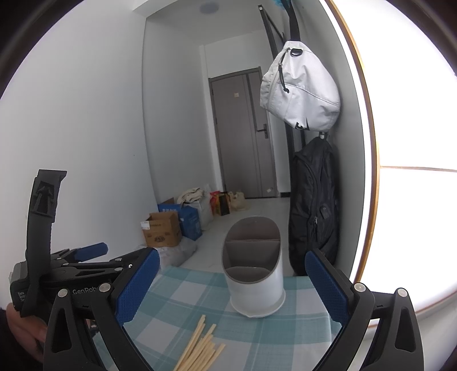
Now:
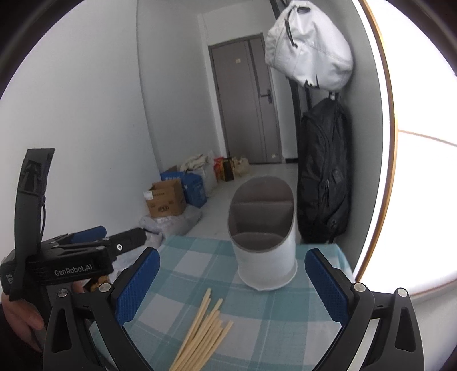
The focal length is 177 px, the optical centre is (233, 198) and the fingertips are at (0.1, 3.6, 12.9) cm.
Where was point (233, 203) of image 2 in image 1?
[226, 240]
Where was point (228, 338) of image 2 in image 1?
[220, 358]
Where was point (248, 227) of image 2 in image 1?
[239, 262]
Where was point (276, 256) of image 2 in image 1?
[265, 287]
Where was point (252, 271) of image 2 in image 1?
[243, 300]
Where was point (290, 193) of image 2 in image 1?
[278, 232]
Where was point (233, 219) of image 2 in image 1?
[226, 254]
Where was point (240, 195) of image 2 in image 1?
[233, 233]
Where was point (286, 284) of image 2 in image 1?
[274, 311]
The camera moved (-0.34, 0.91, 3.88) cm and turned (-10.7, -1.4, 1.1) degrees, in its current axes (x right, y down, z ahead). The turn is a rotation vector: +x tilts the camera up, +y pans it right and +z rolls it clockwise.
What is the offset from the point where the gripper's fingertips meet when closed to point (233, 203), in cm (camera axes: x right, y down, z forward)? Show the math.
Match in image 1: (226, 240)
Lens distortion: small
With the camera's turn undone = (226, 240) rotated by (10.7, 1.4, -1.1) degrees = (231, 206)
Disparity in y = 206 - 203 = 3 px, too small to triangulate
Estimated depth ≈ 30.5 cm
Right of the camera = (x - centre x) · depth / focal length = (233 - 233) · 30.5 / 177 = 0.0 cm
Down from the camera = (y - centre y) · depth / focal length = (203 - 198) · 30.5 / 177 = 0.9 cm
From the fingertips = (right, down, depth) - fingertips = (0.0, 0.9, 30.5) - (0.1, 3.6, 12.9) = (-0.1, -2.7, 17.6) cm
If I closed now, would that point be between the fingertips? no
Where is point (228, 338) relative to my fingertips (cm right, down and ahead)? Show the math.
Match in image 1: (220, 358)
Lens distortion: too large to triangulate
Estimated depth ≈ 20.6 cm
Right of the camera ≈ -0.8 cm
Down from the camera ≈ 21.2 cm
From the fingertips = (right, down, depth) - fingertips = (-0.8, 21.2, 20.6) - (0.1, 3.6, 12.9) = (-0.9, 17.6, 7.7) cm
If I closed now, would that point be between the fingertips? no
